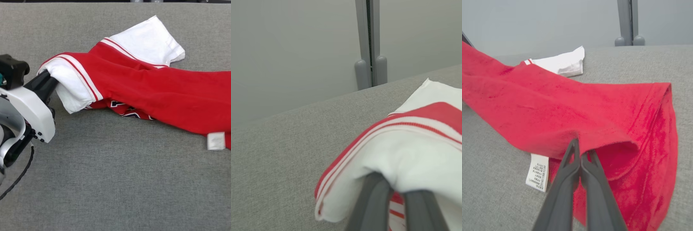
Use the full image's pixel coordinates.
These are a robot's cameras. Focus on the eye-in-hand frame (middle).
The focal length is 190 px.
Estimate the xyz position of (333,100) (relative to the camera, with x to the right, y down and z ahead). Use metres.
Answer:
(-0.019, -0.024, 0.339)

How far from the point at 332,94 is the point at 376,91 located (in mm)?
359

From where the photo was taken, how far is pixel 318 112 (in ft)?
1.034

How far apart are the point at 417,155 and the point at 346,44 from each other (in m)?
0.558

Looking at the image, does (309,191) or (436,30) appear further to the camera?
(436,30)

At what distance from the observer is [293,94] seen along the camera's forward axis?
644 mm

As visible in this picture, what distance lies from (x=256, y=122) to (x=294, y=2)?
0.315 meters

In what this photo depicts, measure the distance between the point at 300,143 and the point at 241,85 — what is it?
396 mm

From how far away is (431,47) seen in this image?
2.148ft

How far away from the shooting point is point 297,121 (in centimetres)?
30.6

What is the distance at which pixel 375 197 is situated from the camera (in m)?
0.065

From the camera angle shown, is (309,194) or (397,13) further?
(397,13)

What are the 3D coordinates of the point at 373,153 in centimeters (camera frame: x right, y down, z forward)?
(1.1, 1.6, 8.2)

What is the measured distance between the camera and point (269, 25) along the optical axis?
20.11 inches

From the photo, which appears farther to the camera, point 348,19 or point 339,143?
point 348,19

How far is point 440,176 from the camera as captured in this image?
0.226 ft

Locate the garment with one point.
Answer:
[432,164]

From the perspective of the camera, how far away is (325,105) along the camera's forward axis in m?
0.329
